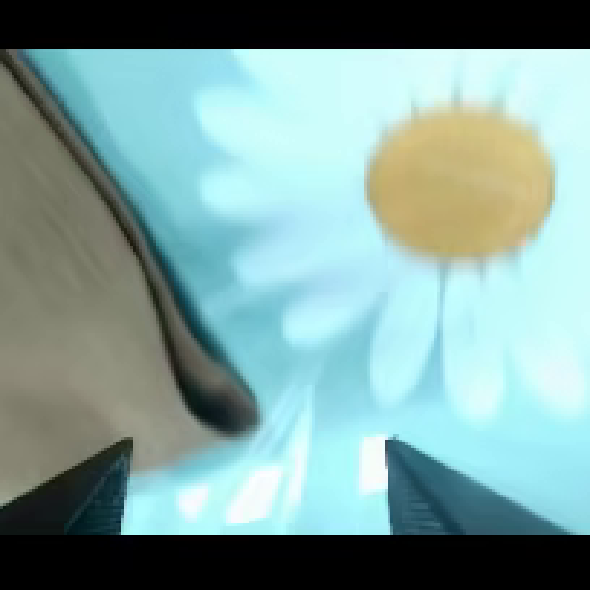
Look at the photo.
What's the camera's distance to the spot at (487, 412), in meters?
0.178 m
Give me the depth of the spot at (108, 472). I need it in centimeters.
16.4 cm
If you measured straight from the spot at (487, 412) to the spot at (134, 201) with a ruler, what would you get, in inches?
4.4 in
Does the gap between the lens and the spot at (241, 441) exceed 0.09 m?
yes
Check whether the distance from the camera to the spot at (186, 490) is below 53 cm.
yes
